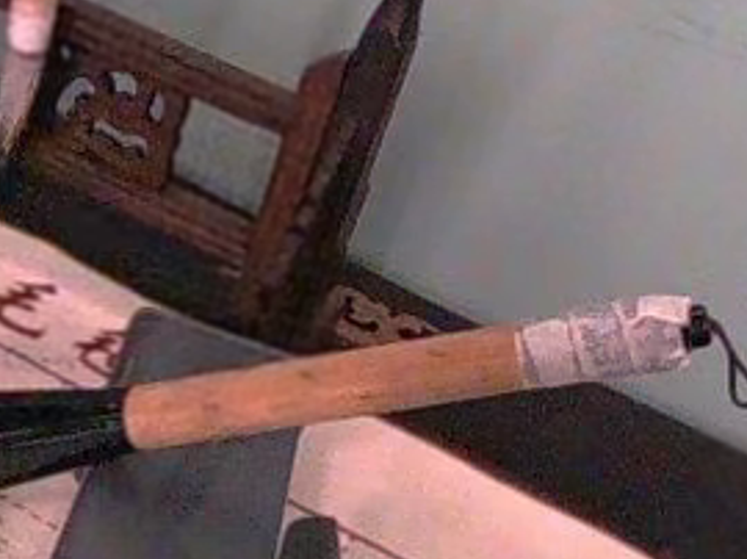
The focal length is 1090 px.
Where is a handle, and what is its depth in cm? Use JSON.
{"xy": [634, 336], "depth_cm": 20.3}
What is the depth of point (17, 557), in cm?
27.5
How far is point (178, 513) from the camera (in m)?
0.227
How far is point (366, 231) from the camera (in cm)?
46.3
